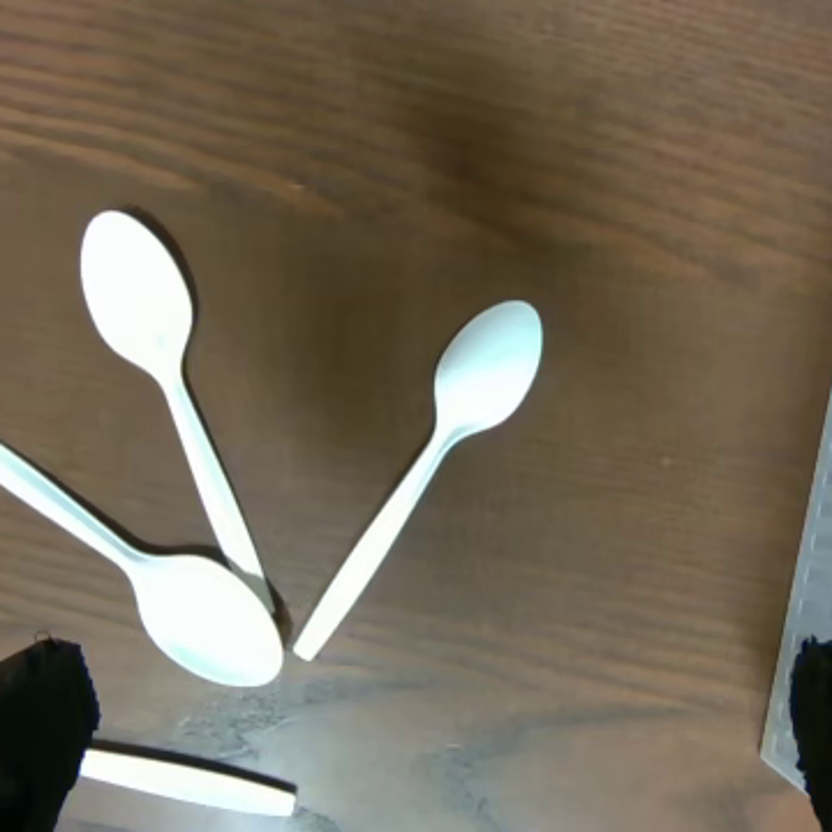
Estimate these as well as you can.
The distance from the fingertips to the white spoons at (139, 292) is 246 millimetres.
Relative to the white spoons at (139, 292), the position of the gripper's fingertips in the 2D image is lower.
